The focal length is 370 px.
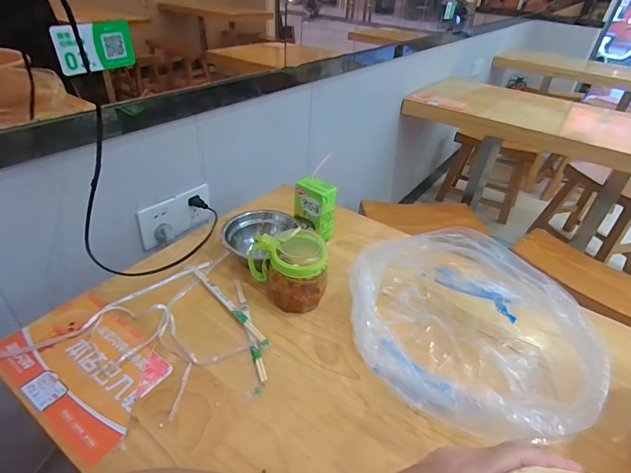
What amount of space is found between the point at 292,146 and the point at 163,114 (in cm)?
43.5

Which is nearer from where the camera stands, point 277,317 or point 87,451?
point 87,451

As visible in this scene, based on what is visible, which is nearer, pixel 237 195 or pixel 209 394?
pixel 209 394

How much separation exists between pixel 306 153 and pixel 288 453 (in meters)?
0.839

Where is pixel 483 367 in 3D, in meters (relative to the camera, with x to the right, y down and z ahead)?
(0.215, 0.167, 0.475)

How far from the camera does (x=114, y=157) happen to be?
0.586 metres

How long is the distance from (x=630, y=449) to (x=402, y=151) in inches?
63.91

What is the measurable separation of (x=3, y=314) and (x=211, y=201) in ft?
1.345

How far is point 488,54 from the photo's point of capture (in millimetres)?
2265

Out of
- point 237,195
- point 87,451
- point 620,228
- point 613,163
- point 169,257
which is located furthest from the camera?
point 620,228

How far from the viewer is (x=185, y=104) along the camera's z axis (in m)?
0.670

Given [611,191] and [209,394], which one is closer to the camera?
[209,394]

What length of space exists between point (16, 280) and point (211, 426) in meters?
0.412

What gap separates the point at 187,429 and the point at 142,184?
17.27 inches

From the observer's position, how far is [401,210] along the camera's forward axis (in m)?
1.484

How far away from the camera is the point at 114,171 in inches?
23.62

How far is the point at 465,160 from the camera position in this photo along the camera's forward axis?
2263 mm

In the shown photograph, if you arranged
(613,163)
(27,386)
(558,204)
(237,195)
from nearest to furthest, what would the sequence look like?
1. (27,386)
2. (237,195)
3. (613,163)
4. (558,204)

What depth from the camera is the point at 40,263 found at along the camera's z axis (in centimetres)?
58.9

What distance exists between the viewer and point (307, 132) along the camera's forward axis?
41.56 inches

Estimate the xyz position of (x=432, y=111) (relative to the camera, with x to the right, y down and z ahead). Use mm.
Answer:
(478, -513, 1524)

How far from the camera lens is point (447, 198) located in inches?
92.51

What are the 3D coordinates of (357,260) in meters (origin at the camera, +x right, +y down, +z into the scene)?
(0.058, 0.033, 0.514)
